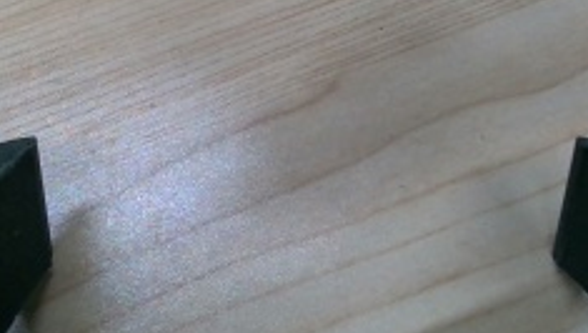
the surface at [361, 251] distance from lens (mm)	110
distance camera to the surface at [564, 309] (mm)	107
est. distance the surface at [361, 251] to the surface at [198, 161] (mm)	38
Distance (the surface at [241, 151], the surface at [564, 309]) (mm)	69
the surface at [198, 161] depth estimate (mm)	115
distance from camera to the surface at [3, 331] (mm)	76
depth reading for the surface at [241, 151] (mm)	117
